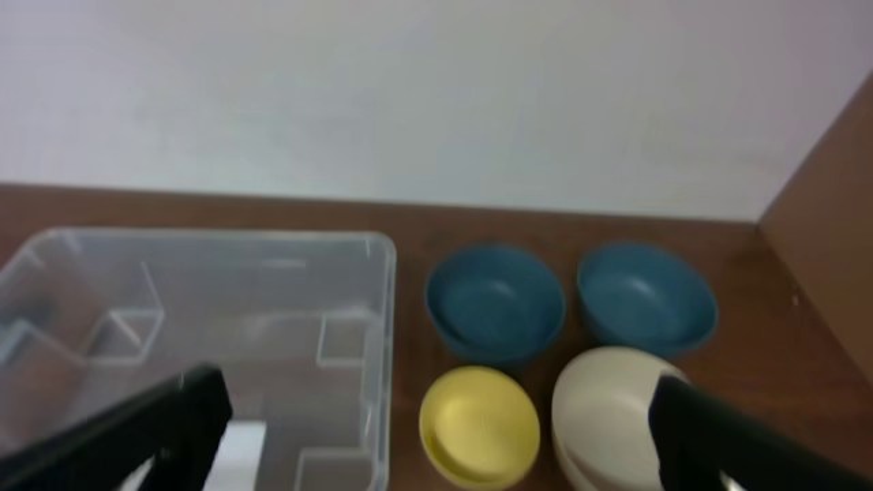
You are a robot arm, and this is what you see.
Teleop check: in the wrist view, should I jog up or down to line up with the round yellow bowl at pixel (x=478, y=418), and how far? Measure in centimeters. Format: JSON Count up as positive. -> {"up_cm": -30.7}
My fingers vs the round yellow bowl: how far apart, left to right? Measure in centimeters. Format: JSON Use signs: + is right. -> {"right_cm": 4.8}
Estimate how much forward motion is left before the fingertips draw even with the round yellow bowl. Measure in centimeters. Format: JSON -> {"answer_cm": 29.4}
